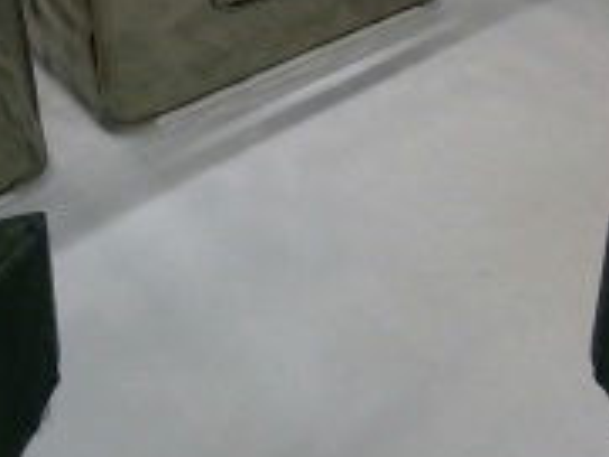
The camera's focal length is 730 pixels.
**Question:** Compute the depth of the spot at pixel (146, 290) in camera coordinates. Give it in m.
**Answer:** That's 0.177 meters.

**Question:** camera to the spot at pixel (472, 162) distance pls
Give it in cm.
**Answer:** Around 22.2 centimeters.

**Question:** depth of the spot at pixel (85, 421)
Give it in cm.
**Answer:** 15.2 centimeters from the camera.

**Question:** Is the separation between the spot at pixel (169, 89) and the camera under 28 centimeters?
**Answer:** yes

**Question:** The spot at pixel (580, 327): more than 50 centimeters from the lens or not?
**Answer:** no

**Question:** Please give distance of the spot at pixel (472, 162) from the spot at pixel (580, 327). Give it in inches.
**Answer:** About 2.4 inches apart.

